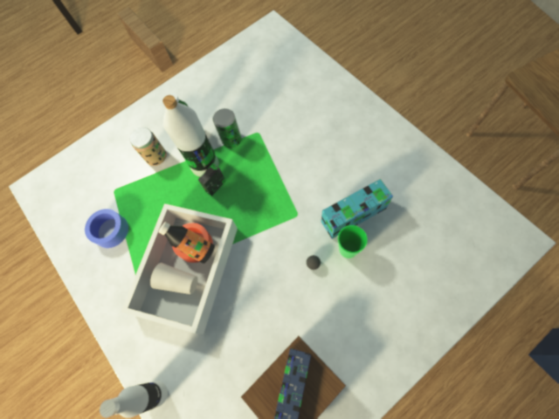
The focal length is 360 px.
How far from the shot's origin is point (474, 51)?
2254 mm

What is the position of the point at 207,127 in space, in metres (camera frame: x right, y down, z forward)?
(-0.236, -0.270, 1.167)

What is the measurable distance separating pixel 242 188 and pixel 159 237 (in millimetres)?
278

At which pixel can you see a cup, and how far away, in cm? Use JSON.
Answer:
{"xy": [351, 241], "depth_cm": 98.6}

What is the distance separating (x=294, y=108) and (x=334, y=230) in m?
0.465

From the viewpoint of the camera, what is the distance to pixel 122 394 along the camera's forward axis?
73.5cm

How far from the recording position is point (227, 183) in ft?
3.560

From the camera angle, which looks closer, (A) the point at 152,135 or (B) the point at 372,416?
(B) the point at 372,416

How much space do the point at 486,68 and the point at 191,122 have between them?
2.095 meters

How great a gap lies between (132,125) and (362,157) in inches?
30.06

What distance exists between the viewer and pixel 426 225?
0.992 meters

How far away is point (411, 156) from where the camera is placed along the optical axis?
1.073 m

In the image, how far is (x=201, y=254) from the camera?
0.901m

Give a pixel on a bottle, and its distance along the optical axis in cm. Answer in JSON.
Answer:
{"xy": [188, 242], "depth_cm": 88.5}

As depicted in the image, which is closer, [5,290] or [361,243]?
[361,243]

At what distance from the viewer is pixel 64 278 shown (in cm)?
101.5

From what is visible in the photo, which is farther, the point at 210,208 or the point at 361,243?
the point at 210,208

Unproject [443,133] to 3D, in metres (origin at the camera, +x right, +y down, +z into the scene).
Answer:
(0.944, -0.436, 2.055)

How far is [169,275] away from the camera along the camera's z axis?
0.925 meters
